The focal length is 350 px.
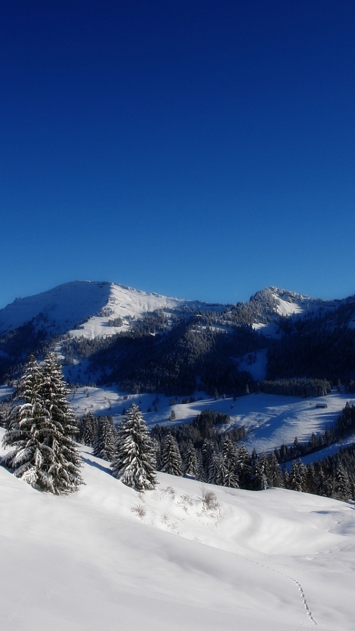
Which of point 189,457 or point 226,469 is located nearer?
point 226,469

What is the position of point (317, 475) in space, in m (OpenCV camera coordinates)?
(30.02, 34.30, 75.12)

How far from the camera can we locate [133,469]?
31906 mm

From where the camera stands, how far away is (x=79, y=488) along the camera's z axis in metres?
24.8

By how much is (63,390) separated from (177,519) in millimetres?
12936

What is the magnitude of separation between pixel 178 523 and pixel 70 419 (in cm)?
1094

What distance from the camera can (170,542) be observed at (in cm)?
1579

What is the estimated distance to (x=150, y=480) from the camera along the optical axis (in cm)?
3275

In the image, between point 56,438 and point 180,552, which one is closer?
point 180,552

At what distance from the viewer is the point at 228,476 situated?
60.2 m

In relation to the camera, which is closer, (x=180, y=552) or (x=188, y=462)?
(x=180, y=552)

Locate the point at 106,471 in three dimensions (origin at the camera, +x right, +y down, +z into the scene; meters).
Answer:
(-7.01, 15.47, 34.72)

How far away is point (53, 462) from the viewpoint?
2286 cm

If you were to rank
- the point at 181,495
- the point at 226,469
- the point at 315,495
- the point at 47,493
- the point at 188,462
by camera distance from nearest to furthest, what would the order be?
the point at 47,493 → the point at 181,495 → the point at 315,495 → the point at 226,469 → the point at 188,462

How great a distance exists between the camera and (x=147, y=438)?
3422 cm

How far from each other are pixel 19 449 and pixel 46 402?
335cm

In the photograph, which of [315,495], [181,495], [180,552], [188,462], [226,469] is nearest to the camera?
[180,552]

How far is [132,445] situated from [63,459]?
1029 centimetres

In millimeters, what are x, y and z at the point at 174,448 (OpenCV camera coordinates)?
(-514, 22398, 59094)

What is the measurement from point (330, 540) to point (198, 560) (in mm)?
19878

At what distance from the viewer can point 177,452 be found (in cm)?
6034

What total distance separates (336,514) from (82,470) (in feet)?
89.4

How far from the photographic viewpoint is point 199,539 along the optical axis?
2322cm
